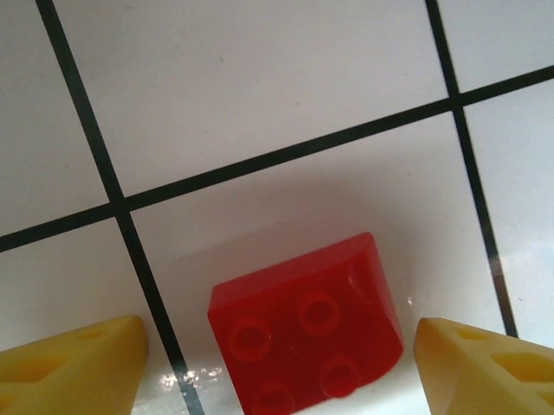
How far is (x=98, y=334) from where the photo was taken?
8.0 centimetres

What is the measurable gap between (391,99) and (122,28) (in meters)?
0.075

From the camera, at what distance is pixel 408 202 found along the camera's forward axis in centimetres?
10.0

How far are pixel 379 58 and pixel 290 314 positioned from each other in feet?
0.241

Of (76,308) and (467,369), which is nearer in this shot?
(467,369)

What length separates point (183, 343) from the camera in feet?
0.316

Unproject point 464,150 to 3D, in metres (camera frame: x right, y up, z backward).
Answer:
(0.056, 0.018, -0.101)

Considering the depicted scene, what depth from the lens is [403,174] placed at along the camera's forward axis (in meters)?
0.099

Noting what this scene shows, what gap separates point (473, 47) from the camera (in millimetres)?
98

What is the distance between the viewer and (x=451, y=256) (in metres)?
0.103

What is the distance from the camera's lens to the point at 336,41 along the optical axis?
94 millimetres

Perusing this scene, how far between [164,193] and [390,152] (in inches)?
2.54

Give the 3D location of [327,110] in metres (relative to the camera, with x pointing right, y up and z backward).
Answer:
(0.015, 0.028, -0.095)

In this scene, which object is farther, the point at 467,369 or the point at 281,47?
the point at 281,47

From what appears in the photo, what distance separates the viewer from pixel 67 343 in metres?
0.074

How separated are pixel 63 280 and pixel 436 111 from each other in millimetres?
114

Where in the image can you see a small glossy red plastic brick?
[307, 332]
